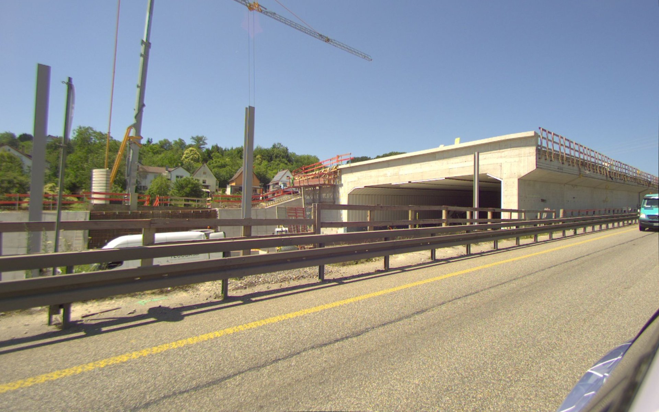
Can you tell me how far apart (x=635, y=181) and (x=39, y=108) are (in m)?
59.5

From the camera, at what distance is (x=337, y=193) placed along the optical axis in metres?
37.4

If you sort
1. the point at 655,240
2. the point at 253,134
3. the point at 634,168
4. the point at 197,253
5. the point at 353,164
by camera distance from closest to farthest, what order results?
1. the point at 197,253
2. the point at 253,134
3. the point at 655,240
4. the point at 353,164
5. the point at 634,168

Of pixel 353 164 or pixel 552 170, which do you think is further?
pixel 353 164

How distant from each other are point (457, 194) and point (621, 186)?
19.1 m

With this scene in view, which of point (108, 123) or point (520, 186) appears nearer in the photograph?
point (520, 186)

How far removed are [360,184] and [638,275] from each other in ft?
90.9

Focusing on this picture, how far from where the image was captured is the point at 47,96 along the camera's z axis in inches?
293

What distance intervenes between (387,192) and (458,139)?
446 inches

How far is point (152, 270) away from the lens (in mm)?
14845

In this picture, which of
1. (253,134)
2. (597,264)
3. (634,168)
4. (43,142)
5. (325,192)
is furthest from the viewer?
(634,168)

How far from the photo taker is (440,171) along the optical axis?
27876mm

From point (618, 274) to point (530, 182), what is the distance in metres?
19.1

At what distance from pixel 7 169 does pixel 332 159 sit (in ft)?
167

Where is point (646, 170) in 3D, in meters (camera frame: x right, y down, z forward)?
(46.80, -4.39, 49.68)

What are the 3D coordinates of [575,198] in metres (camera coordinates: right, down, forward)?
(22.99, -0.32, 31.24)

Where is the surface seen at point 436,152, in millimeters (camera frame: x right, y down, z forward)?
(9187, -3960, 28246)

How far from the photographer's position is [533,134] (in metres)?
22.5

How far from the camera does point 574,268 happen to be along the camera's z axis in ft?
26.5

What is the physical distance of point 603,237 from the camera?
1600 cm

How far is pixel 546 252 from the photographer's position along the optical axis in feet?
35.1

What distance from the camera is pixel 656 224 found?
66.8ft

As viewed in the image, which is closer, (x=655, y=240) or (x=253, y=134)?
(x=253, y=134)
